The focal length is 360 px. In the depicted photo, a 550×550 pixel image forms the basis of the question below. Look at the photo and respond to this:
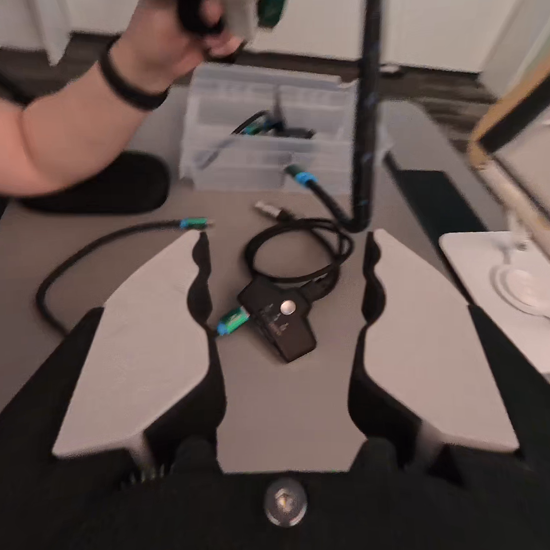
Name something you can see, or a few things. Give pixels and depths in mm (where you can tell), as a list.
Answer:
- clear plastic box (266,125)
- black switch (280,326): 379 mm
- cable (370,84)

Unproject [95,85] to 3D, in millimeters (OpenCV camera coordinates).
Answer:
(-178, -190, 353)

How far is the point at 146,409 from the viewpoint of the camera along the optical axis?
6.9 centimetres

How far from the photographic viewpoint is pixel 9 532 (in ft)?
0.181

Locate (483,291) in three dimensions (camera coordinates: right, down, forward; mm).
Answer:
(284, 20, 474)

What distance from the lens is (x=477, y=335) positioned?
8.1 centimetres

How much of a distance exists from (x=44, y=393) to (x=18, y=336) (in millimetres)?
361

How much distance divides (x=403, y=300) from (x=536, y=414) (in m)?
0.035

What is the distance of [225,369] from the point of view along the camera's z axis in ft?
1.220

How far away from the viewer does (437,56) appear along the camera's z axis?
2886mm

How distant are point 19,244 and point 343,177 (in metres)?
0.435

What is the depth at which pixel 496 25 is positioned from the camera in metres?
2.750

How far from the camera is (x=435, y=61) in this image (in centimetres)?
291.3

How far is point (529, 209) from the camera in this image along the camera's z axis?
0.368 m

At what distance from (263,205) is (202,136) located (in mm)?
122
